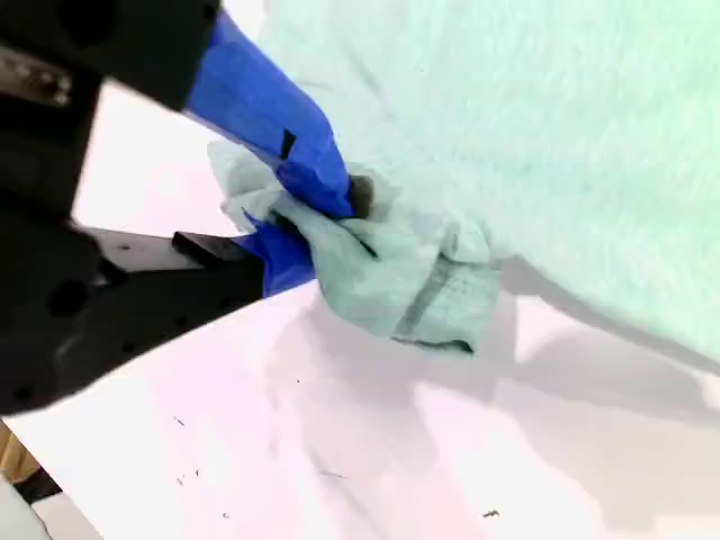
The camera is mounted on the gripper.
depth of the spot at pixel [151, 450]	20.6 centimeters.
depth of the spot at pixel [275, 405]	15.9 centimeters.
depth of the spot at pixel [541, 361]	10.7 centimeters.
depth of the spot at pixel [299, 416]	15.3 centimeters.
